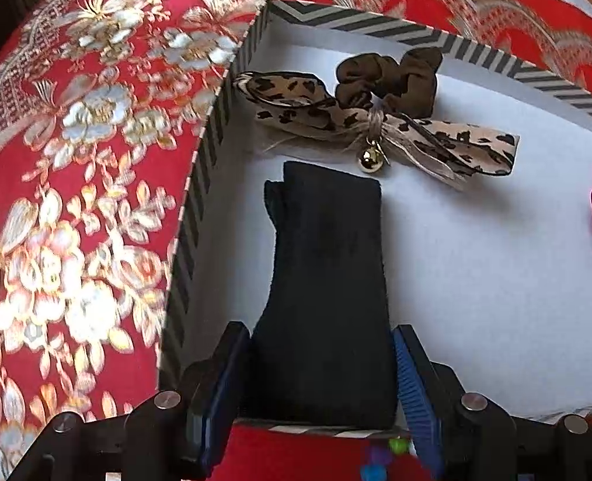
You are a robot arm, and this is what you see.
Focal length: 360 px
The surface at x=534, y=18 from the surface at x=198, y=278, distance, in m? Around 0.388 m.
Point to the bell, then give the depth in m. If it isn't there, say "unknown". x=369, y=158, 0.170 m
